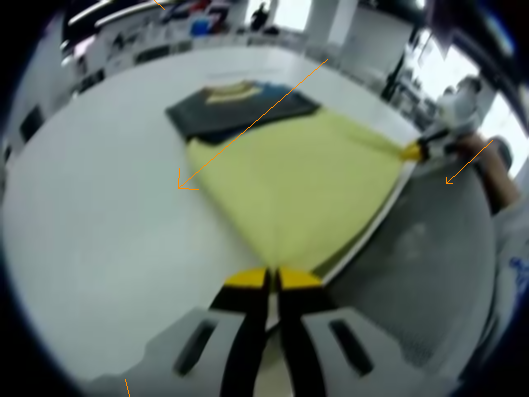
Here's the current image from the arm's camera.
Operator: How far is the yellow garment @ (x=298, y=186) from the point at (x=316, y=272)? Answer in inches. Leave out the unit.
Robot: 4.3
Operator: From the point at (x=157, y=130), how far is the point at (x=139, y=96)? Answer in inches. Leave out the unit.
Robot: 9.6
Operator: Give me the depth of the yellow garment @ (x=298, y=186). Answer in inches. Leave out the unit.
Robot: 8.8
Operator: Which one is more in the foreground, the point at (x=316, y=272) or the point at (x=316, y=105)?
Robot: point at (x=316, y=272)
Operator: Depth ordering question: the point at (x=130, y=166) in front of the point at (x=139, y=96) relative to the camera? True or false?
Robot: True
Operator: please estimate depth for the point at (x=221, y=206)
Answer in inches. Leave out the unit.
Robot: 7.8
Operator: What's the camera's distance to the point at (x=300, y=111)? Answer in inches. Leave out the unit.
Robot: 14.0
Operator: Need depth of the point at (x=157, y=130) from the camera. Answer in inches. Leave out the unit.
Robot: 10.5
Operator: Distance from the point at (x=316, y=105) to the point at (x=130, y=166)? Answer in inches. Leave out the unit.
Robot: 16.4
